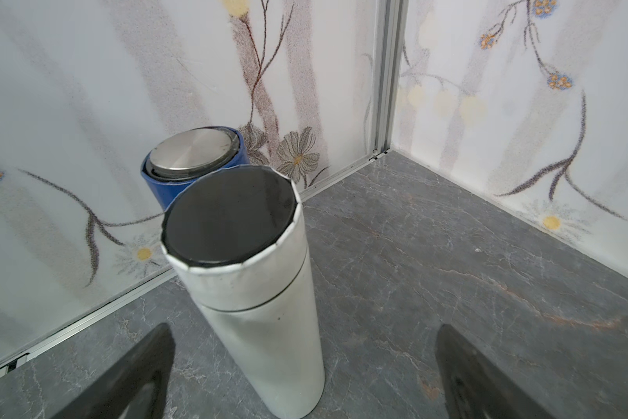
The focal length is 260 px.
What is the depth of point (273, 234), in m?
0.106
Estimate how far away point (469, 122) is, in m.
0.412
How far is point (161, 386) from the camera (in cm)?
8.2
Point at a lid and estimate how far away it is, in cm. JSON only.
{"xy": [228, 217], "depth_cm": 11.7}
